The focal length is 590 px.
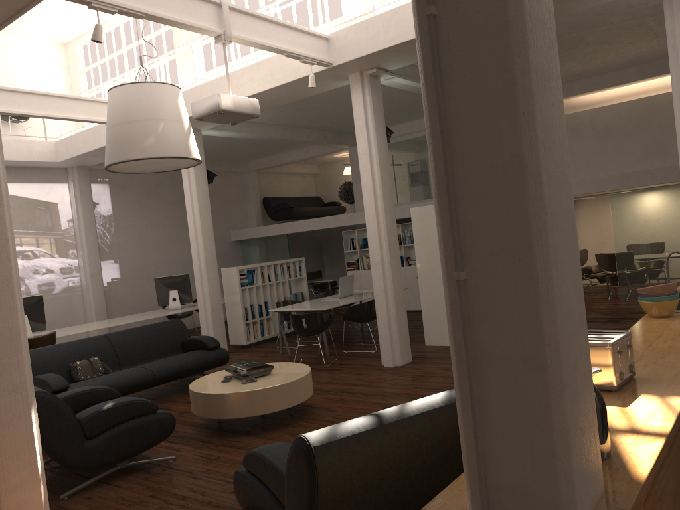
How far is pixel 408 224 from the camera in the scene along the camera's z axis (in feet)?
55.1

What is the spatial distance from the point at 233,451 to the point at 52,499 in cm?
185

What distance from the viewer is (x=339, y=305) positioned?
11753mm

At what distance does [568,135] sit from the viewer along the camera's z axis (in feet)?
47.9

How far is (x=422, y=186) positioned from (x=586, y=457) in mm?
14959

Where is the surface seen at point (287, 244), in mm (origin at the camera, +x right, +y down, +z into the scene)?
(-1723, -336, 19217)

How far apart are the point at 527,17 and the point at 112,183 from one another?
16.6m

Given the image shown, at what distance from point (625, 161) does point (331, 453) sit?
12.9m

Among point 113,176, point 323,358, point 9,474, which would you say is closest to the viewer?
point 9,474

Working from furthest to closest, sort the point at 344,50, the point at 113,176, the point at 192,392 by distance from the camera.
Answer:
the point at 113,176, the point at 344,50, the point at 192,392

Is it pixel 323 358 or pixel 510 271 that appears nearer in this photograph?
pixel 510 271

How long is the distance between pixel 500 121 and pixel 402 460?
241cm

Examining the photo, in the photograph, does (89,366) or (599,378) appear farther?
(89,366)

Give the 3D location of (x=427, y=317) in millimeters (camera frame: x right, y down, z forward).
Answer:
(1710, 1219, 11442)

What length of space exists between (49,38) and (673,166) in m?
15.3

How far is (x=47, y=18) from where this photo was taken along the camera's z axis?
1430 centimetres

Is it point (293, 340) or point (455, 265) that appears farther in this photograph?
point (293, 340)

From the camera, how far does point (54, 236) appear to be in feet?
50.6

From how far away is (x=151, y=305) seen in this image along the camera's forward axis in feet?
57.7

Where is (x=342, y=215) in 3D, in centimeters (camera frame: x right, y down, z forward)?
(9, -116, 1723)

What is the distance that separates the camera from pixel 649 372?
378 centimetres

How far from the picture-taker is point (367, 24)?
886 cm

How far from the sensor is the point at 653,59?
12684mm
